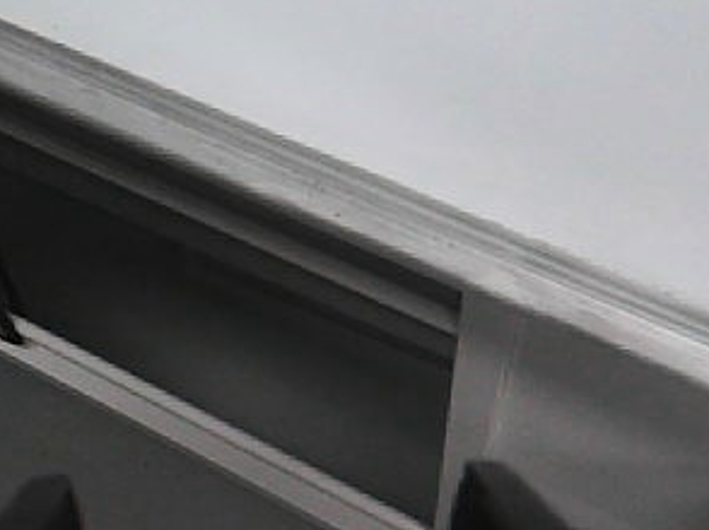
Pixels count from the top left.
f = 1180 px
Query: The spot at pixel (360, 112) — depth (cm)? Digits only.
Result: 32.0
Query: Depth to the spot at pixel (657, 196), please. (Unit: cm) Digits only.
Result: 29.4
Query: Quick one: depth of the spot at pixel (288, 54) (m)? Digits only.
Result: 0.321
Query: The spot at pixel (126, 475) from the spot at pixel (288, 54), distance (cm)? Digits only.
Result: 89.5
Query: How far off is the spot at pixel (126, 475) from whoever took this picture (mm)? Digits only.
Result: 1151
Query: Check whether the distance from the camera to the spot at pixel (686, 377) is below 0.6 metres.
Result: Yes.
